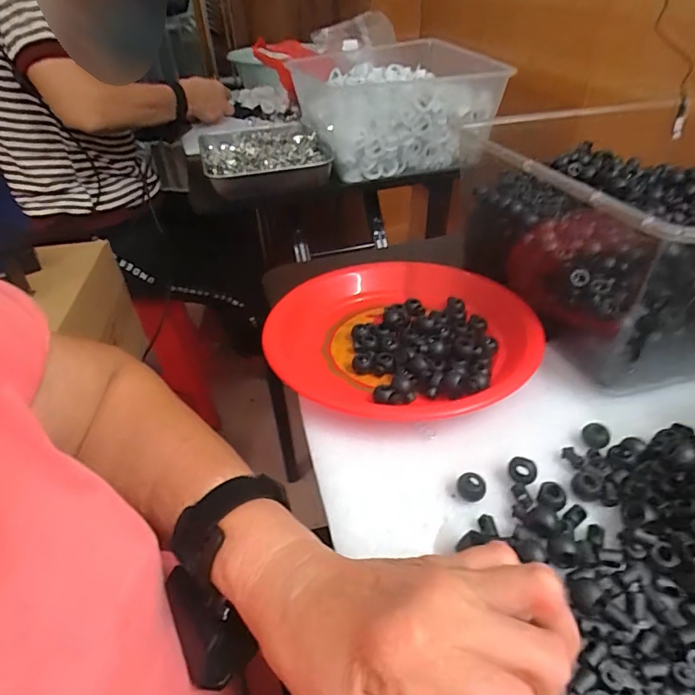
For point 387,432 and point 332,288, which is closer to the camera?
point 387,432

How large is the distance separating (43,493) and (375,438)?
203 mm

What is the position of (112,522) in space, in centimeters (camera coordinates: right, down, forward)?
(-11.1, 8.2, 21.9)

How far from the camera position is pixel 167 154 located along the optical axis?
1444 mm

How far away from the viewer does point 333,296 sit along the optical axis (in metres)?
0.47

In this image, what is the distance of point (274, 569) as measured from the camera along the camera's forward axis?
0.726 feet

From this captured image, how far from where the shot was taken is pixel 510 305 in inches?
16.65

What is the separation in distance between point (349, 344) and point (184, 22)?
44.80 inches

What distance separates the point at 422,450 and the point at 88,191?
2.785 ft

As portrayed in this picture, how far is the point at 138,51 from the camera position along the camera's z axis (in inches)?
33.01

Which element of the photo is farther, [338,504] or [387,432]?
[387,432]

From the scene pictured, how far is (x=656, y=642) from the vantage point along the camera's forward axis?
0.22 meters

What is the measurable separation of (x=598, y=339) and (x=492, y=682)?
0.29 meters

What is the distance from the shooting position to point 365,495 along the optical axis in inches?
11.88

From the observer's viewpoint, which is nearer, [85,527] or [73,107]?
[85,527]

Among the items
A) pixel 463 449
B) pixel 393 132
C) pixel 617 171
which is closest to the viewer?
pixel 463 449

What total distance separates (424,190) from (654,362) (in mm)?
525

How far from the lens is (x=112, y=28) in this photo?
81.8cm

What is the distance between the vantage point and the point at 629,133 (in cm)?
56.3

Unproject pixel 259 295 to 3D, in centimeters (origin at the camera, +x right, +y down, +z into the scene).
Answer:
(-17.6, -10.5, 93.7)

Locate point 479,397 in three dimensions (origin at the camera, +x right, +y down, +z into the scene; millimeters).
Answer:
(92, 34, 324)

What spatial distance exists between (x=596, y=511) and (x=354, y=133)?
599 mm

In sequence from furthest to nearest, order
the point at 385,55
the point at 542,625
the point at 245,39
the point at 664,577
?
the point at 245,39 > the point at 385,55 > the point at 664,577 > the point at 542,625
